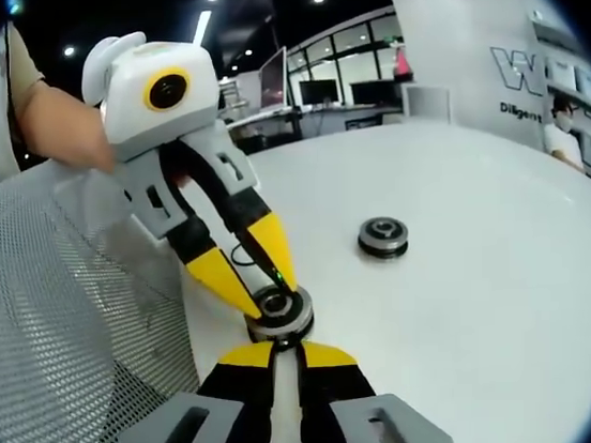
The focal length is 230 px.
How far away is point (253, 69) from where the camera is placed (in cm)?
408.5

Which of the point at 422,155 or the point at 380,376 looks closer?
the point at 380,376

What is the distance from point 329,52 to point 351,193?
14.612 ft

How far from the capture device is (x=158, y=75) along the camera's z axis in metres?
0.086

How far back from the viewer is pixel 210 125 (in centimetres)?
14.5

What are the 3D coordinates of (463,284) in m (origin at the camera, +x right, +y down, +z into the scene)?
(0.123, 0.044, 0.128)

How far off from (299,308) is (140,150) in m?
0.137

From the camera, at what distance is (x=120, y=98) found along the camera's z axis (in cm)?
7.9

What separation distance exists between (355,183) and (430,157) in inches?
8.56

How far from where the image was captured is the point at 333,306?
13.9 cm

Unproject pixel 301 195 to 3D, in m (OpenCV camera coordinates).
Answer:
(0.008, -0.035, 0.305)

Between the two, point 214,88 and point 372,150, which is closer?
point 214,88

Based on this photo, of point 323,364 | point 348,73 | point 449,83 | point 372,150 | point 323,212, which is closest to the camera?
point 323,364

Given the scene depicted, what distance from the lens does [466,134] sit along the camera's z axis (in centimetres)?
63.4

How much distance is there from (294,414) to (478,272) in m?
0.162

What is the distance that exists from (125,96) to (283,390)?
175 mm

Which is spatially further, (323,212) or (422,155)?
(422,155)

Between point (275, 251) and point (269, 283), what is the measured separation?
0.157 feet

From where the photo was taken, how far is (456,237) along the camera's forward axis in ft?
0.569

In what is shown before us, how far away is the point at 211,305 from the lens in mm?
155

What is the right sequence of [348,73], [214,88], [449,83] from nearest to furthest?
[214,88]
[449,83]
[348,73]

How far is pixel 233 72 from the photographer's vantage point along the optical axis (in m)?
4.043

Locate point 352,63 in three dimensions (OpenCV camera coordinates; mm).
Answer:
(1020, -2756, 3158)
